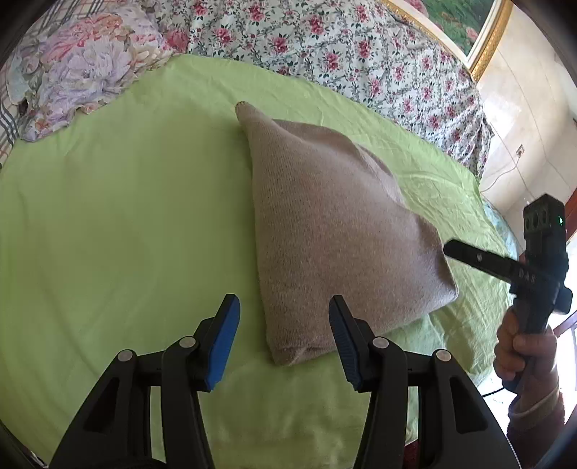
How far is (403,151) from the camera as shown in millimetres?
545

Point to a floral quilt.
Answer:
(360, 54)

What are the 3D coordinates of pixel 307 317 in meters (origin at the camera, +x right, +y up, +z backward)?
(0.015, -0.051, -0.144)

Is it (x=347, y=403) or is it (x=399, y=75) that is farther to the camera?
(x=399, y=75)

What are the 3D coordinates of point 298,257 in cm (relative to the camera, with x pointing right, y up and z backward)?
(1.0, -1.1, -16.2)

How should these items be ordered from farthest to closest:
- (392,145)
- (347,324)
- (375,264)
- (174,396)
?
1. (392,145)
2. (375,264)
3. (347,324)
4. (174,396)

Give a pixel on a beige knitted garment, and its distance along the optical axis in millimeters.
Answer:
(324, 216), 181 millimeters

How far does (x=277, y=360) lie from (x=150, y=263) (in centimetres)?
12.2

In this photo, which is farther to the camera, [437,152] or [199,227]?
[437,152]

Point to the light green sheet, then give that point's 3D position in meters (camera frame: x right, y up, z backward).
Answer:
[126,216], at (-0.147, 0.024, -0.168)

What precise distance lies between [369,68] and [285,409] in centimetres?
74.7

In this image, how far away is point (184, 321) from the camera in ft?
0.460

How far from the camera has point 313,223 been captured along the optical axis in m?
0.175

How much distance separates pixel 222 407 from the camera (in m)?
0.113

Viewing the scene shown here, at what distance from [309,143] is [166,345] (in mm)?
247

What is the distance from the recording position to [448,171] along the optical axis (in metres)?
0.633

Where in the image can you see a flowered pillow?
(83, 72)

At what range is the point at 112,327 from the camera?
113 mm

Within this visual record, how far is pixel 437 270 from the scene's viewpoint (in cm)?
21.7

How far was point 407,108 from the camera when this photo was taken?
1.864 ft

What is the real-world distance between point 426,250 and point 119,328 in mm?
310
